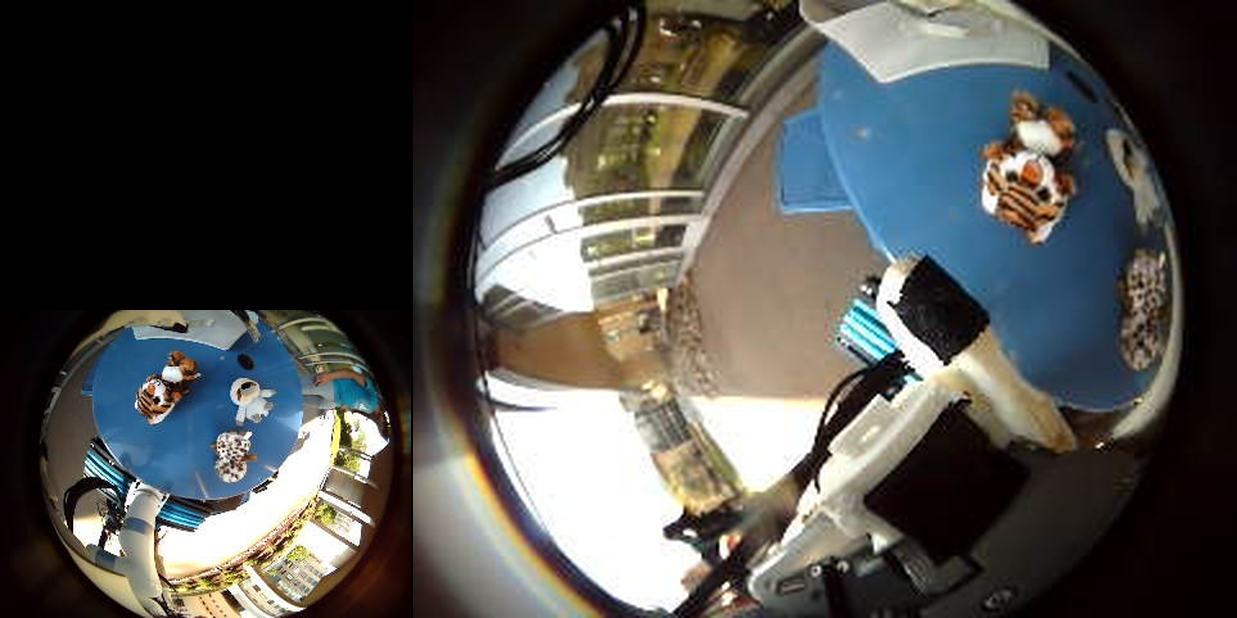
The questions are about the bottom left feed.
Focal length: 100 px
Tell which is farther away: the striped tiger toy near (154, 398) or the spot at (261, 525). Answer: The spot at (261, 525)
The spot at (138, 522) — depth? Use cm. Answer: 17.0 centimetres
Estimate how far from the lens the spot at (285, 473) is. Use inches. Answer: 84.4 inches
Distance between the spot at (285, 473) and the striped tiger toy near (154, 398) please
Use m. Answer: 2.895 metres
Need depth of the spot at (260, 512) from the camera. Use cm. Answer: 208.5 centimetres
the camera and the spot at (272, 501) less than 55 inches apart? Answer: No
